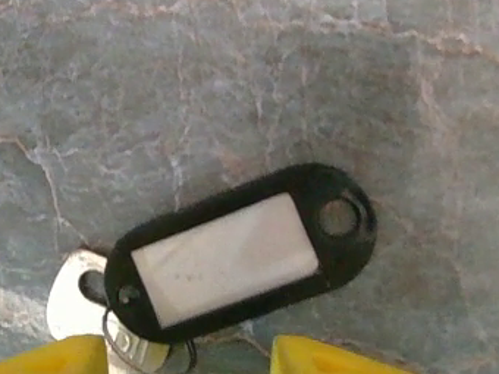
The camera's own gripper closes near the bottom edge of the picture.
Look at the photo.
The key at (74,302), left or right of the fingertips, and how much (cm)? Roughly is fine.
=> 2 cm left, more or less.
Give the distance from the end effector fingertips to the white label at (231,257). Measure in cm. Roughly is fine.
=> Around 2 cm, I'd say.
